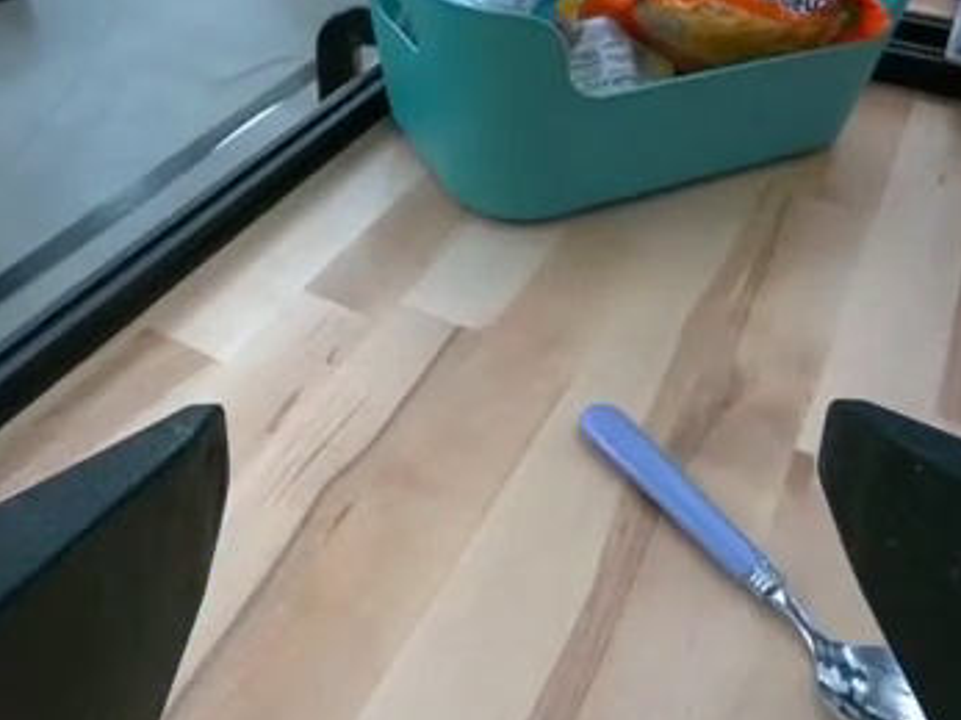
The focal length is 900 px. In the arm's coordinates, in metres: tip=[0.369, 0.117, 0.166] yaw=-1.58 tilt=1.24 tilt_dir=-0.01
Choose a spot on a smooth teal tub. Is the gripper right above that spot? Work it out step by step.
Smooth teal tub: pixel (660, 120)
Spot straight below the gripper: below the picture
Gap right in the picture: about 0.088 m
Gap up in the picture: about 0.301 m
Picture right, in the arm's axes = (cos(yaw), sin(yaw)) = (cos(-1.58), sin(-1.58)) = (-0.009, -1.000)
Picture up, in the arm's axes = (-sin(yaw), cos(yaw)) = (1.000, -0.009)
Move = gap right * picture right + gap up * picture up = 0.088 * (-0.009, -1.000) + 0.301 * (1.000, -0.009) = (0.300, -0.091) m
Target = tip + move = (0.369, 0.117) + (0.300, -0.091) = (0.669, 0.026) m
Distance to move = sqrt(0.300^2 + (-0.091)^2) = 0.313 m
Lined up (within 0.02 m)? 0.313 >= 0.02, so no
